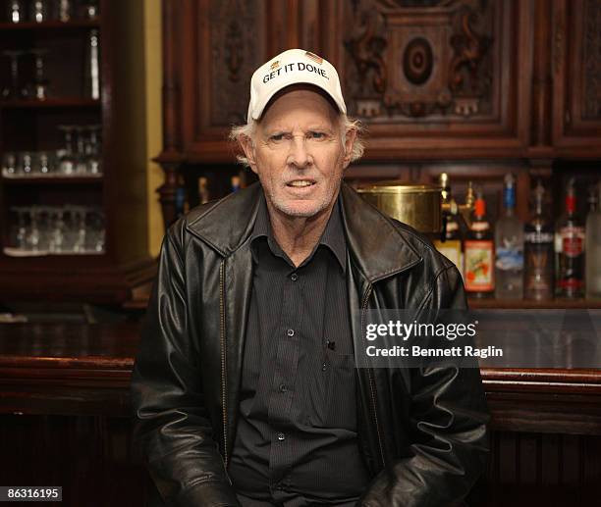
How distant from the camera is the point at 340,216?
1.63 m

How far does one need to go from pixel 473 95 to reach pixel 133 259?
1.48 m

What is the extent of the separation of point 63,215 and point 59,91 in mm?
550

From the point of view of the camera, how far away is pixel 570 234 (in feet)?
9.89

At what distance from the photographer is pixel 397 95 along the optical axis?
3287mm

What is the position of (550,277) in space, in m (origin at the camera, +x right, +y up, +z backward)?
(0.90, -0.08, -3.09)

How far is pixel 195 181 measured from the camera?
358 cm

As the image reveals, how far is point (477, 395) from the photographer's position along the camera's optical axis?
149cm

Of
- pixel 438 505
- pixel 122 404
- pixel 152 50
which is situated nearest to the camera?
pixel 438 505

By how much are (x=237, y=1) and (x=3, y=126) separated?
1.04m

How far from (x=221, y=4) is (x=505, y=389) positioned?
2.23 metres

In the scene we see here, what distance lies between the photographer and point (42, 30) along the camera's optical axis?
3.46 metres

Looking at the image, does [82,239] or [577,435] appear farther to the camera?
[82,239]

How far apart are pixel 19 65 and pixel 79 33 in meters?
0.27

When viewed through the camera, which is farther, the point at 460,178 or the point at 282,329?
the point at 460,178

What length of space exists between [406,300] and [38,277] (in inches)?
85.5

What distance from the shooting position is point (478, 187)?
328 cm

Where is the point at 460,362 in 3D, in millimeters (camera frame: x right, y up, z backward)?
(273, -187, -1475)

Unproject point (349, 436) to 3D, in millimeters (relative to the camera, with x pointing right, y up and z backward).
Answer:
(85, -321, -1506)

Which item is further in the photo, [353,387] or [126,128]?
[126,128]

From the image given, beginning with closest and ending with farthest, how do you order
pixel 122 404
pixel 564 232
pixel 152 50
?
pixel 122 404 < pixel 564 232 < pixel 152 50

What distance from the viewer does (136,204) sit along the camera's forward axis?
11.6ft

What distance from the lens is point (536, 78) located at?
10.4 feet
